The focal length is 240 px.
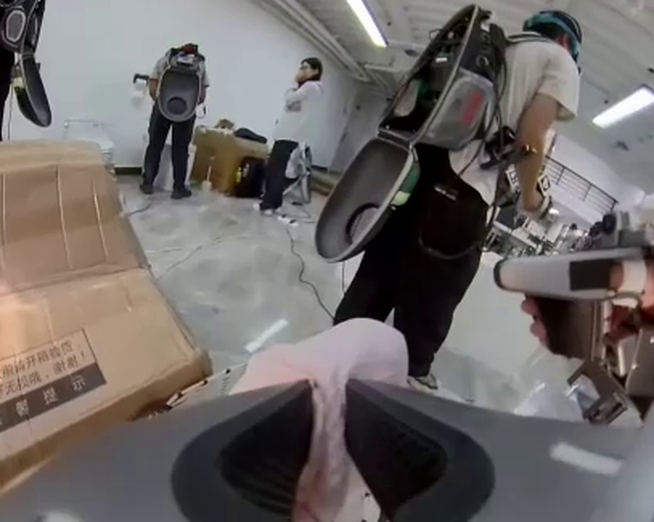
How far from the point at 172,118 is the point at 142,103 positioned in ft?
3.091

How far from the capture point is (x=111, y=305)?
1.158 ft

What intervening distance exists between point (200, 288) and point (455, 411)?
1.282 m

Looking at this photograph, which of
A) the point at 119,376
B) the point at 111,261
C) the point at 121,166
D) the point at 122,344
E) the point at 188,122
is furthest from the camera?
the point at 121,166

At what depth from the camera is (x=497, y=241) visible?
11.843ft

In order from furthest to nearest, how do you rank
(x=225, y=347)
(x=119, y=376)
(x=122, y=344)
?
(x=225, y=347), (x=122, y=344), (x=119, y=376)

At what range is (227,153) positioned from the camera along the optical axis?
2424 millimetres

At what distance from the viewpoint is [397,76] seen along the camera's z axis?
377.0 cm

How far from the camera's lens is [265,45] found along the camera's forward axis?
258.6 centimetres

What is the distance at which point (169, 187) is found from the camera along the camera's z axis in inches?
81.57

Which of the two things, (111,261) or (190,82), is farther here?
(190,82)

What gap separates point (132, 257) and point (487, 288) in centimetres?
161.0

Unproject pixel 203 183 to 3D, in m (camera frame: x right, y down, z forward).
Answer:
(-1.398, -0.884, 2.502)

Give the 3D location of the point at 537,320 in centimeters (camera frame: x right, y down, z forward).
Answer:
(17.5, 4.8, 16.2)

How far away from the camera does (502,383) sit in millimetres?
1233

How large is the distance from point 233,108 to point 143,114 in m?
1.176

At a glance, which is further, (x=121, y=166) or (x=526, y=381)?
(x=121, y=166)

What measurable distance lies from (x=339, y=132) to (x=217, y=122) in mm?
3019

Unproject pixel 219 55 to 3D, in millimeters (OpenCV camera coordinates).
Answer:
(-1258, -2455, 2227)

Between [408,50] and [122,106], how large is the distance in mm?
3676

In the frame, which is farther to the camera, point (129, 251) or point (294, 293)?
point (294, 293)

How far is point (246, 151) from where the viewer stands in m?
2.489

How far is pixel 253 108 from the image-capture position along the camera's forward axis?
3.006 m
